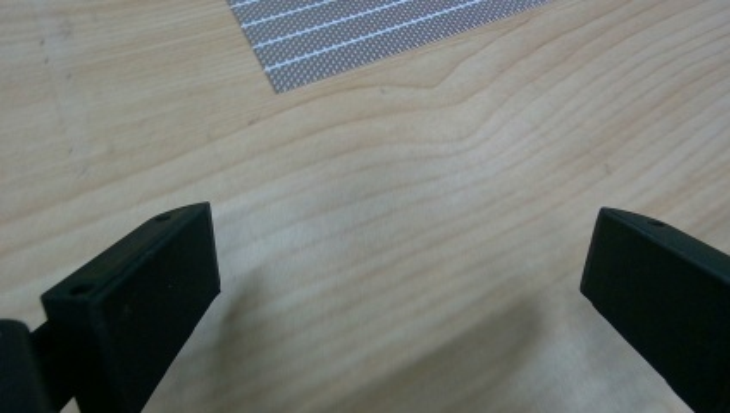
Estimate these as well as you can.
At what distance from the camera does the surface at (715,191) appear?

5.0 in

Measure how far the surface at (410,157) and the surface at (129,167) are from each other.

3.6 in

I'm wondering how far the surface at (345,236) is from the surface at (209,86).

3.0 in

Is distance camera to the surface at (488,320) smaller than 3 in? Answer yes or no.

no

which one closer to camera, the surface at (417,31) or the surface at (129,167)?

the surface at (129,167)

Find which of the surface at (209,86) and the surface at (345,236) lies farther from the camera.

the surface at (209,86)

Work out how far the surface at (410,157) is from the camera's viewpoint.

5.0 in

